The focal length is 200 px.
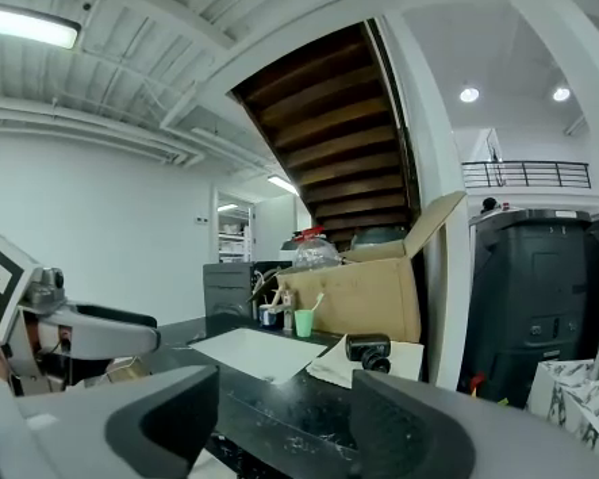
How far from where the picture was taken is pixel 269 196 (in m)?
4.111

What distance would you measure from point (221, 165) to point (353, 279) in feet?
10.099

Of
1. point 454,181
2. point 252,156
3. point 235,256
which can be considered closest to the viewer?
point 454,181

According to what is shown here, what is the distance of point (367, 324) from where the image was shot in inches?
26.21

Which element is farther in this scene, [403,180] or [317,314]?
[403,180]

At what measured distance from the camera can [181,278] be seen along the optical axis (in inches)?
94.78

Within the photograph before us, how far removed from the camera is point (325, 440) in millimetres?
220

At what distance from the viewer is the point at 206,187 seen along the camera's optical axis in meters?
2.880

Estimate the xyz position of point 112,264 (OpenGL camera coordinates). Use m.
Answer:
(-2.006, -0.204, -1.693)

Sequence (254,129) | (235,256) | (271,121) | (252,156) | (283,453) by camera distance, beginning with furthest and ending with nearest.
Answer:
1. (235,256)
2. (252,156)
3. (254,129)
4. (271,121)
5. (283,453)

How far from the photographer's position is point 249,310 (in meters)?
1.123

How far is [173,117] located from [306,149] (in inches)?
54.60

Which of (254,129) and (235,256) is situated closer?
(254,129)

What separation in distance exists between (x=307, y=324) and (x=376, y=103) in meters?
1.845

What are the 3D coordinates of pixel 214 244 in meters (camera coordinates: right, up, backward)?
(-1.272, -0.050, -2.907)

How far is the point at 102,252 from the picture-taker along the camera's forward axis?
1.608m

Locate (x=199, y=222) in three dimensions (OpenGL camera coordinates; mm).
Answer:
(-1425, 271, -2744)

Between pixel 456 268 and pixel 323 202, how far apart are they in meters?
2.149

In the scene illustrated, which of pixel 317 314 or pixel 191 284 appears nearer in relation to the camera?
pixel 317 314

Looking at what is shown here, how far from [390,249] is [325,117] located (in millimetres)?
1435

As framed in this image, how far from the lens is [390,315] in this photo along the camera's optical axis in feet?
2.042

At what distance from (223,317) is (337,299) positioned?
2.064ft

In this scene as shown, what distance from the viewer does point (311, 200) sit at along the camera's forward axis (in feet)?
8.756
